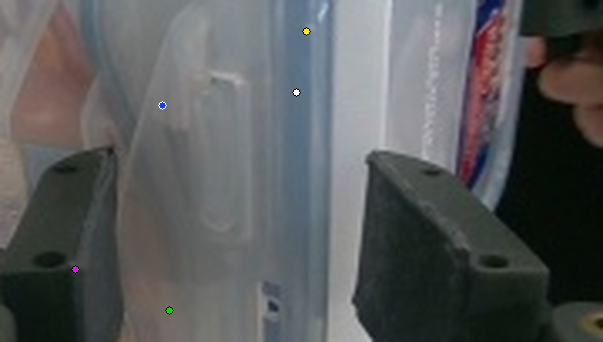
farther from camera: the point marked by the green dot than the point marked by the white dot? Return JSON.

{"answer": true}

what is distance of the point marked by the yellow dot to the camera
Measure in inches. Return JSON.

{"answer_in": 4.1}

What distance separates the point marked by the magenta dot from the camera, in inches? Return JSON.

{"answer_in": 3.2}

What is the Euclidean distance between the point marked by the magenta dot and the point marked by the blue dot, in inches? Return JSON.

{"answer_in": 1.8}

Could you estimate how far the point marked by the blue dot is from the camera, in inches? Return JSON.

{"answer_in": 4.7}

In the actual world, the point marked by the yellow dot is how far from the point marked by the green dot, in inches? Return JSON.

{"answer_in": 2.5}

